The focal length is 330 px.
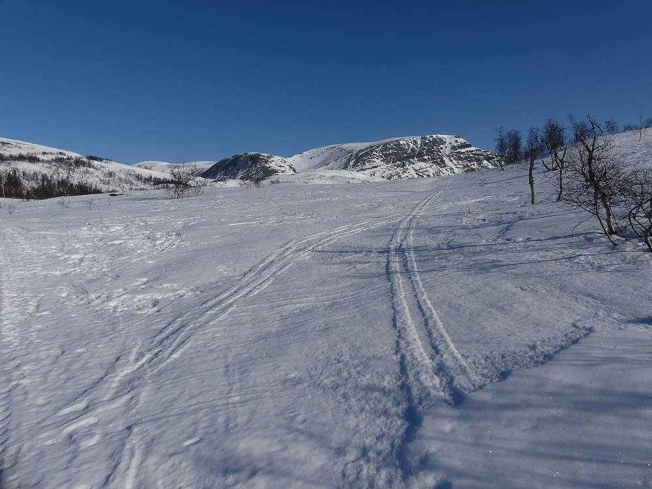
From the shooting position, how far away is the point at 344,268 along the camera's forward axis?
8031mm

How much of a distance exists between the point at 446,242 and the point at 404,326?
17.7ft

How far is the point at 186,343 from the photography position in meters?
4.94

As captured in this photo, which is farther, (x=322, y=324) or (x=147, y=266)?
(x=147, y=266)

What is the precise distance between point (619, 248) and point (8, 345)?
11.3 meters

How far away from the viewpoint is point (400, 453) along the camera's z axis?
2.77m

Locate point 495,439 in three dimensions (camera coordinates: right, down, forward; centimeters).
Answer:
(140, 161, 270)

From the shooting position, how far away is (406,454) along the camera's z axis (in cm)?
275

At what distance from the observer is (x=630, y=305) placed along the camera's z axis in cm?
457

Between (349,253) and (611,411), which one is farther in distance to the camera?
(349,253)

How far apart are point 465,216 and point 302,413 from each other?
1180cm

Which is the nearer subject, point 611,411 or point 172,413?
point 611,411

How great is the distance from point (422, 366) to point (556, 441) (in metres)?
1.43

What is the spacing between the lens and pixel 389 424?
3.09 metres

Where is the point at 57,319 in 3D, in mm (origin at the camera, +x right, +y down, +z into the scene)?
(-4890, 1361, 5961)

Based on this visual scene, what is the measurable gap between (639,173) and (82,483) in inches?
998

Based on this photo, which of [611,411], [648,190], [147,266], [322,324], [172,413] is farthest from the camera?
[147,266]

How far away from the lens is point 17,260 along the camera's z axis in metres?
8.81

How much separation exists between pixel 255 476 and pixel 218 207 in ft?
59.2

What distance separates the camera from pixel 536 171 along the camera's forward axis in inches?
1252

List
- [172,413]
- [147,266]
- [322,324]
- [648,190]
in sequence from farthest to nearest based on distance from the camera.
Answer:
[147,266] → [648,190] → [322,324] → [172,413]

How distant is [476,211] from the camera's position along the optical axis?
1410 cm

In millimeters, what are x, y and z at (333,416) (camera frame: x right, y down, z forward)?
(75, 1723, 3268)
